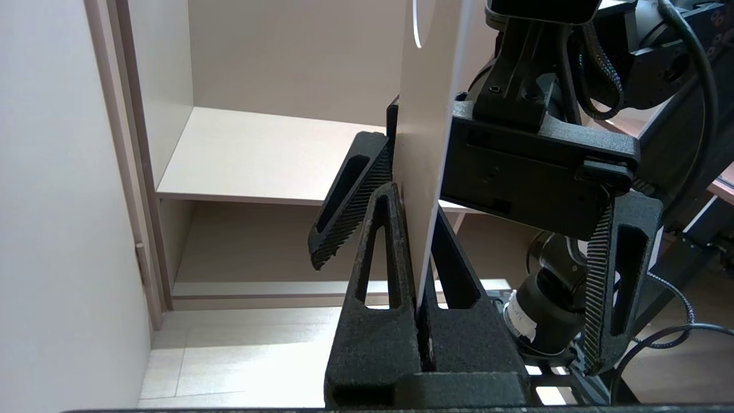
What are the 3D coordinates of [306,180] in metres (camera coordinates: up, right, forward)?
(0.083, -0.158, 0.980)

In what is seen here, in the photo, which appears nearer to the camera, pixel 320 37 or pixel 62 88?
pixel 62 88

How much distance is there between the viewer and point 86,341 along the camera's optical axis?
1.862 feet

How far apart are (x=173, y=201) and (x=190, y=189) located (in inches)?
6.38

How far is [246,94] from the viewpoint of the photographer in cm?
119.9

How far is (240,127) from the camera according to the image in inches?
44.67

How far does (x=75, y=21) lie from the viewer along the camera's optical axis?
50.9cm

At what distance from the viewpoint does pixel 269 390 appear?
92.4cm

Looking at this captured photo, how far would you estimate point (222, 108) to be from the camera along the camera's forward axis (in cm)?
120.9

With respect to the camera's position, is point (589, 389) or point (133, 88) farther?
point (133, 88)

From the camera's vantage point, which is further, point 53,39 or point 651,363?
point 651,363

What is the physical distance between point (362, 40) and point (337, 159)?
41.0 centimetres

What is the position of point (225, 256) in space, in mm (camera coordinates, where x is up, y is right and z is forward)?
(-136, -432, 1145)

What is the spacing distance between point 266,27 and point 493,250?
1124mm

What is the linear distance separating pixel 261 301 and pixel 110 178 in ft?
1.838

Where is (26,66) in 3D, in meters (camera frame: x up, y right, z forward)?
(0.158, -0.368, 0.403)

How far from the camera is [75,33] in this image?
51.0cm

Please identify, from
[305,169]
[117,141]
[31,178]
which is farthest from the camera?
[305,169]

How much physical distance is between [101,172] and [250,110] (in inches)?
26.87

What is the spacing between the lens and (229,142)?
3.449ft

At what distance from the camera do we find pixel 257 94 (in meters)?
1.205

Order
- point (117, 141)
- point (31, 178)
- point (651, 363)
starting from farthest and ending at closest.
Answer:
point (651, 363) → point (117, 141) → point (31, 178)

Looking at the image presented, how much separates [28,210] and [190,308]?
0.701 m
